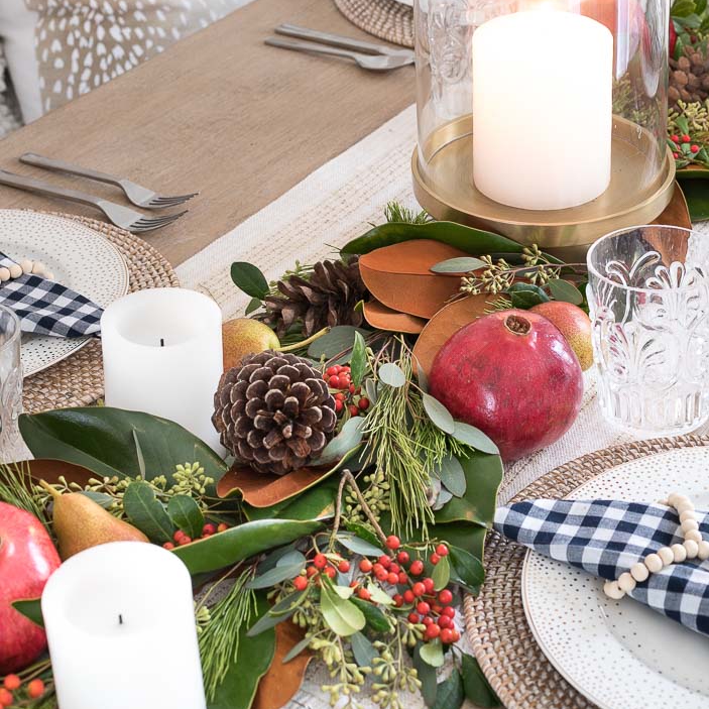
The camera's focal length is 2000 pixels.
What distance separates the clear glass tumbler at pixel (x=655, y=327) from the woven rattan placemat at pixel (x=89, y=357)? 0.35 metres
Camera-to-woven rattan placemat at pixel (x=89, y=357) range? 1.25 metres
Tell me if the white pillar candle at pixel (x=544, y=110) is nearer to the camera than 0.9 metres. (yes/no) No
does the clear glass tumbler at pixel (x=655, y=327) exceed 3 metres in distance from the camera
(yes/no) No
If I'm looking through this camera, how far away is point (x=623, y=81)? 1.34 metres
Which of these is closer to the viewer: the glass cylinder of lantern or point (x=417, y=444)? Point (x=417, y=444)
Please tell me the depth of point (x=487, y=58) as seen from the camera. 1.28 metres
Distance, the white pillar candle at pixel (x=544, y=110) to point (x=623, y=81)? 0.09 metres
